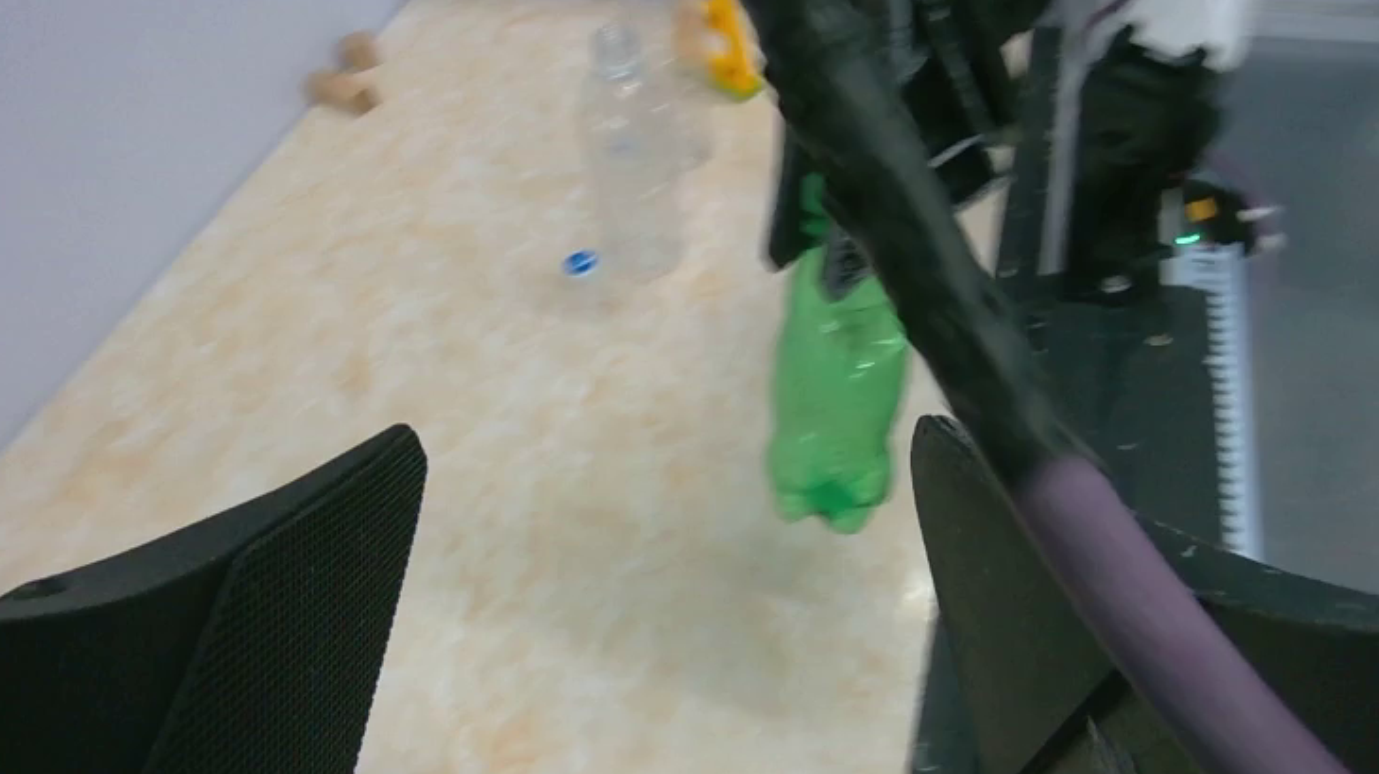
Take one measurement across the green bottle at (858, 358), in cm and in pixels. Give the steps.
Physical size ≈ 5.2 cm
Edges: (779, 347), (904, 365)
Size in the image = sqrt((904 - 779)^2 + (365 - 347)^2) = 126 px
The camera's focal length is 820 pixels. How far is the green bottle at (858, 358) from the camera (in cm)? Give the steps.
Depth = focal length * physical size / size in the image = 820 * 5.2 / 126 = 33.8 cm
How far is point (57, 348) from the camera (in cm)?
67.2
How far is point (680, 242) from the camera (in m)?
0.66
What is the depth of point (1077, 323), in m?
0.58
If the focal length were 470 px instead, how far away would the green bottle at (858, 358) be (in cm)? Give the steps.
Depth = focal length * physical size / size in the image = 470 * 5.2 / 126 = 19.4 cm
